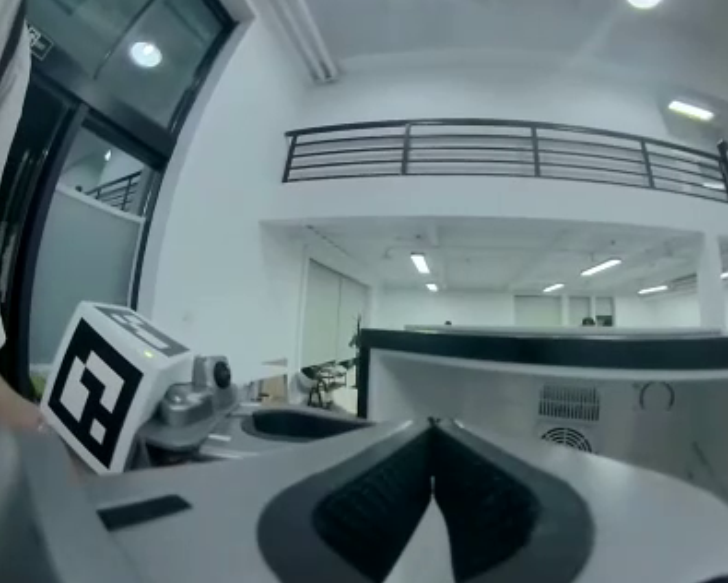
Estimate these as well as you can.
[INFO] the point at (502, 181) distance to camera: 2.43 meters.
[INFO] farther from viewpoint the point at (293, 248) vs the point at (233, 67): The point at (293, 248).
[INFO] the point at (668, 144) depth estimate: 1.90 meters.
[INFO] closest to lens, the point at (365, 139) or the point at (483, 336): The point at (483, 336).
[INFO] distance camera to the point at (354, 54): 3.26 meters.
[INFO] measured distance the point at (502, 181) to the point at (233, 67): 3.02 meters.
